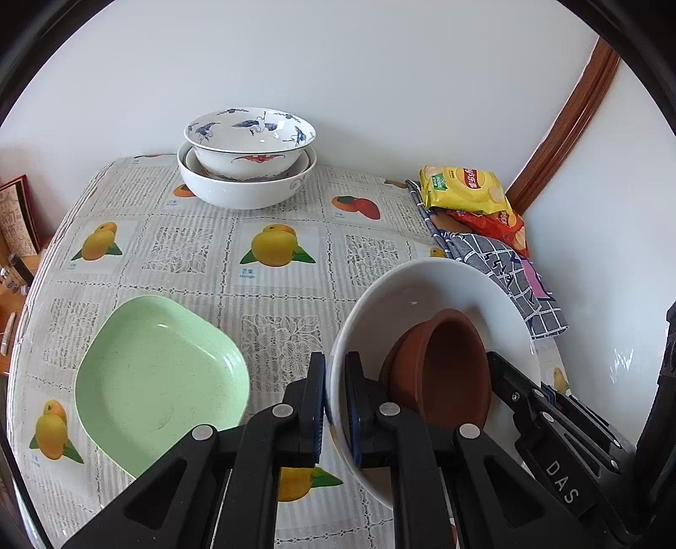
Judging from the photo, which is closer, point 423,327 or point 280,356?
point 423,327

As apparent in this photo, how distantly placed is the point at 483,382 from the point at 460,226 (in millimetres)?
429

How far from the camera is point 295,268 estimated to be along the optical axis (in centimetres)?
29.8

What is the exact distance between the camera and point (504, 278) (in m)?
0.375

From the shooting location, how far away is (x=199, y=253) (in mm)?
268

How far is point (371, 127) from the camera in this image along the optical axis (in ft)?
1.351

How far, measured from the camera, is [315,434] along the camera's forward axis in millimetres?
70

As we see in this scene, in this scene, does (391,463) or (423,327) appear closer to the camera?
(391,463)

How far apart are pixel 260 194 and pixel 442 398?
10.87 inches

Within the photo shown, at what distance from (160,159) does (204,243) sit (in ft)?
0.797

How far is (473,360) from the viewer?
12.3 centimetres

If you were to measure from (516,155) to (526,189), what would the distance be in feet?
0.341

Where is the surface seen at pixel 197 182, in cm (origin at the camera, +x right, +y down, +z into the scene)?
(-15.9, -13.0, 25.3)

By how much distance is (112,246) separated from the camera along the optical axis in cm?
23.3

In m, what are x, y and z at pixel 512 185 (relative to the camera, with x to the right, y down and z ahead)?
(0.503, -0.306, 0.555)

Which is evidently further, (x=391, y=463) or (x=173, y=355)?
(x=173, y=355)

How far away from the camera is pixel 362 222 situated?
1.250 ft

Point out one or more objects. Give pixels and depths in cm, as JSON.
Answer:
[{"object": "blue-patterned bowl", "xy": [249, 135], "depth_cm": 34.7}, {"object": "fruit-print tablecloth", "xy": [274, 253], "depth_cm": 29.7}, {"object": "larger white bowl", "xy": [247, 190], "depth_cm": 26.6}, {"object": "pale green plate", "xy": [160, 380], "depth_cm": 17.6}]
